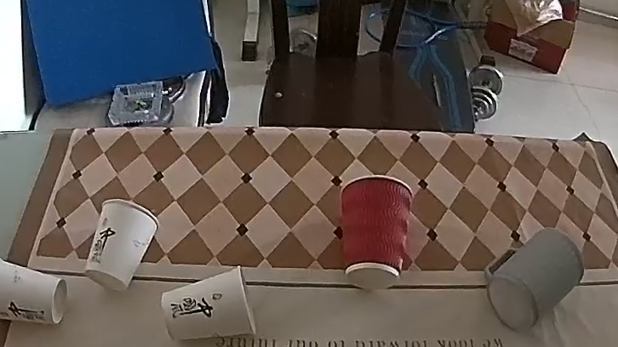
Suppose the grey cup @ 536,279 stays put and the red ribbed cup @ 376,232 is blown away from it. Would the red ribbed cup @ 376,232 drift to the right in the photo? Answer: no
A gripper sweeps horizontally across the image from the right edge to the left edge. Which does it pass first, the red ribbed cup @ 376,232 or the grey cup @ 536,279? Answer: the grey cup
